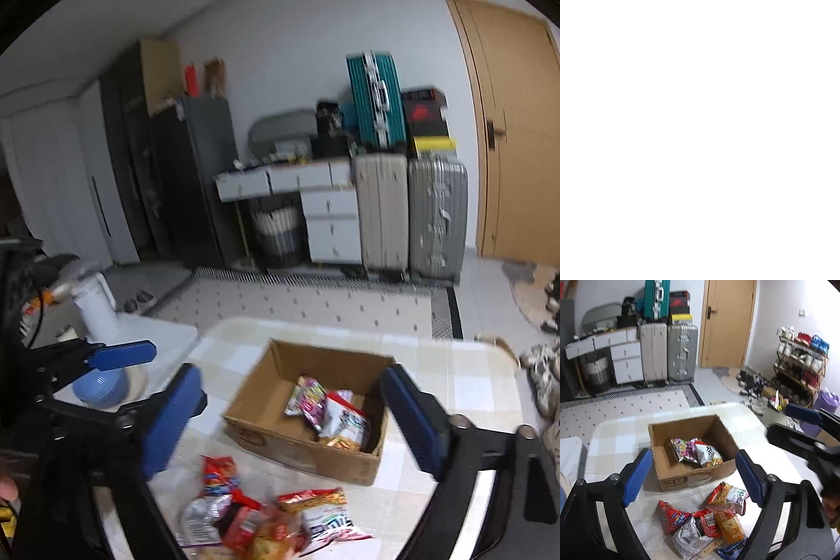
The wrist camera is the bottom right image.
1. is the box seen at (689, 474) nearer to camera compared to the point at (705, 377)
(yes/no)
Yes.
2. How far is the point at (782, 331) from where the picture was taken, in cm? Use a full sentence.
In camera coordinates, the point at (782, 331) has a depth of 157.2 cm.
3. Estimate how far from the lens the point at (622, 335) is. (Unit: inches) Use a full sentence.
The z-distance from the camera to the point at (622, 335) is 52.7 in.
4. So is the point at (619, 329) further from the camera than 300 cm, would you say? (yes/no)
No.
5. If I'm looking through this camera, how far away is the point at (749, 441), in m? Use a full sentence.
The point at (749, 441) has a depth from the camera of 0.527 m.
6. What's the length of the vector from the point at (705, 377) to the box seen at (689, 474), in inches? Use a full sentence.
The box seen at (689, 474) lies at a distance from the point at (705, 377) of about 92.5 in.
